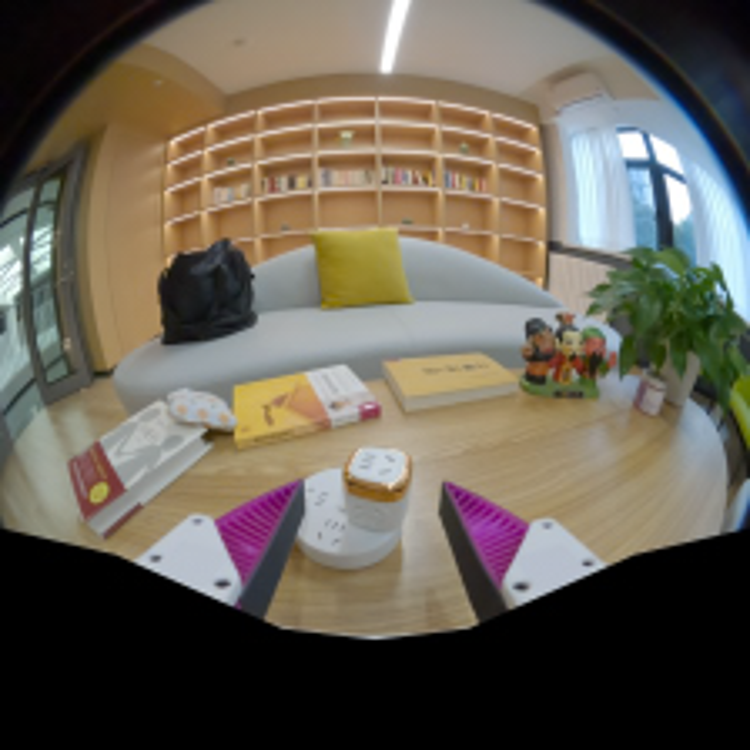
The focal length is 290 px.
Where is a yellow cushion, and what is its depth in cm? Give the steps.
Location: (356, 269)
Edge pixels: (318, 270), (398, 265)
Size in pixels = √((398 - 318)² + (270 - 265)²) = 80 px
Real size ≈ 34.6 cm
Distance from the camera = focal length · real size / size in pixels = 290 · 34.6 / 80 = 125.4 cm
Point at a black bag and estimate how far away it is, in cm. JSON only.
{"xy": [205, 296], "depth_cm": 80.2}
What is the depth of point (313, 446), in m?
0.34
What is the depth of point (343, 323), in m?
1.00
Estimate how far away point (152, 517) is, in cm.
20.9
